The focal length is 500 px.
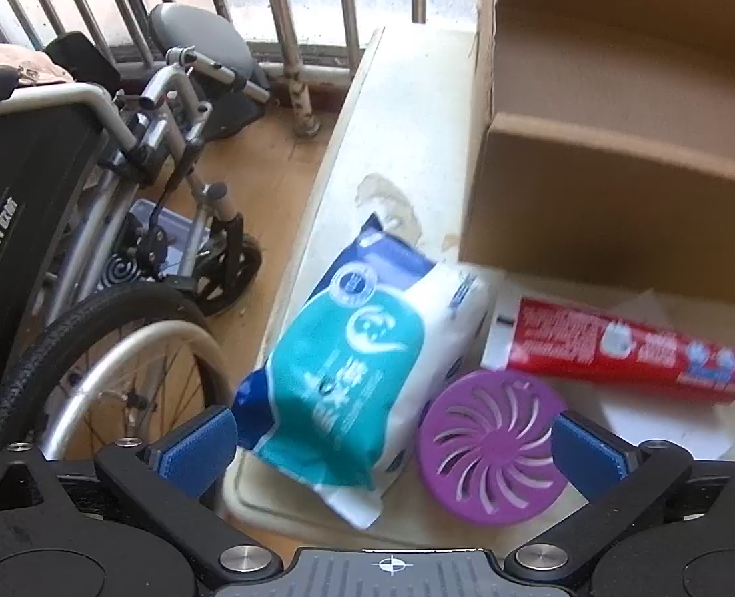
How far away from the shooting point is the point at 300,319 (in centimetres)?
20.9

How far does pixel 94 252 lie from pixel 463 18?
0.666 meters

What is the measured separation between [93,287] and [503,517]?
446 mm

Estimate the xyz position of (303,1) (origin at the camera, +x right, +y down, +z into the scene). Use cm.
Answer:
(-12.4, -52.7, 77.6)

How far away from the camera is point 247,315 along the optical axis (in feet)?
2.761

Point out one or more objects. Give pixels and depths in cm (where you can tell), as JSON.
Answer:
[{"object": "matt purple plastic vented lid", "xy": [490, 447], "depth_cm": 18.6}, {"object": "shiny film tissue pack", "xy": [353, 363]}]

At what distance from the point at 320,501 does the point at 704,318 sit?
233 millimetres

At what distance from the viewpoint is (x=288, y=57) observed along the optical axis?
2.777 ft

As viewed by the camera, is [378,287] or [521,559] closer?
[521,559]

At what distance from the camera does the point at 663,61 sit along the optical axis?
0.335 meters

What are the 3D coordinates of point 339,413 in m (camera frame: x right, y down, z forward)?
(-0.011, 0.043, 0.187)

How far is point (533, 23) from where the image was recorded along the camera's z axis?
1.181 feet

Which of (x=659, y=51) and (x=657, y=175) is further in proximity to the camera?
(x=659, y=51)

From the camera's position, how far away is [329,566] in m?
0.061

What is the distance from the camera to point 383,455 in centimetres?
18.7

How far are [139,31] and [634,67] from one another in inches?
39.93

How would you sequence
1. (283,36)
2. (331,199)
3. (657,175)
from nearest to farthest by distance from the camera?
(657,175), (331,199), (283,36)

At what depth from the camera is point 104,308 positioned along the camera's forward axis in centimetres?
39.5
